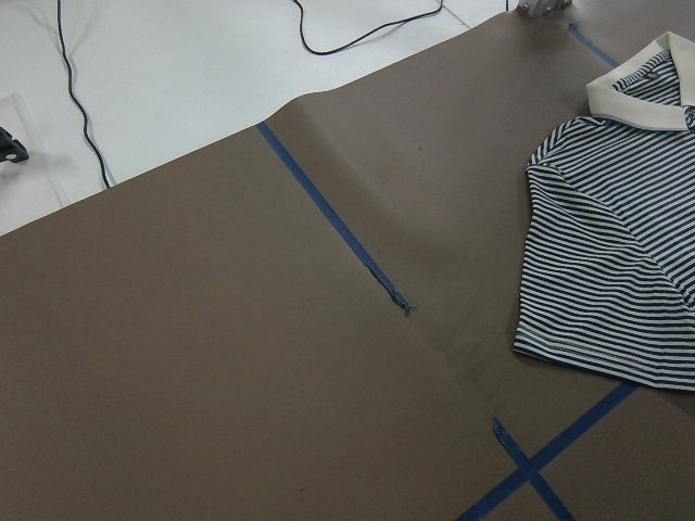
**How much more distant than point (202,402) is point (285,237)?**
approximately 74 mm

**For this image, is point (601,441) less than 200 mm away from the camera? (yes/no)**
no

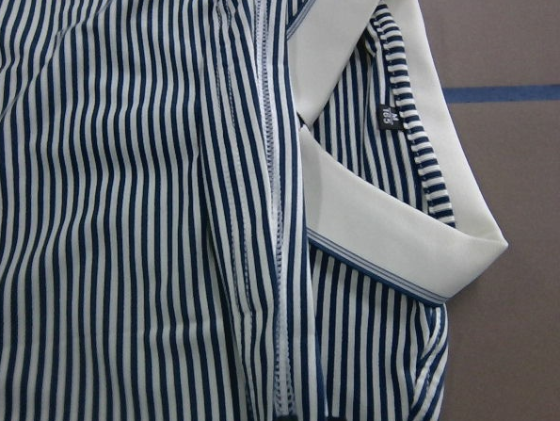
**How much more distant than point (25,334) is point (510,11)?**
approximately 61 mm

**For this image, is point (342,29) less than 100 mm away from the camera? (yes/no)**
no

